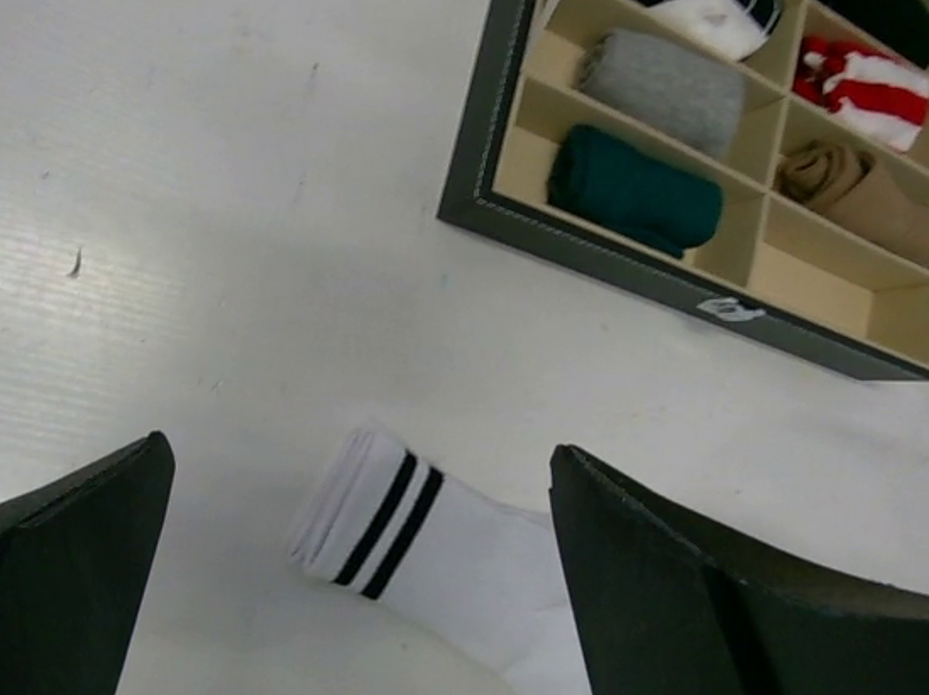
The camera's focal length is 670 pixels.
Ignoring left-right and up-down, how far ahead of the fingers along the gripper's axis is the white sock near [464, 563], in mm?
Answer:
Close to 66 millimeters.
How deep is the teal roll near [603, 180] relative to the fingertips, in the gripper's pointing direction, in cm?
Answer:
20.3 centimeters or so.
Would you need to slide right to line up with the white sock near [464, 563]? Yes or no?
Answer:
yes
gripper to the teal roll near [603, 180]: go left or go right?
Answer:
Right, as far as I can tell.
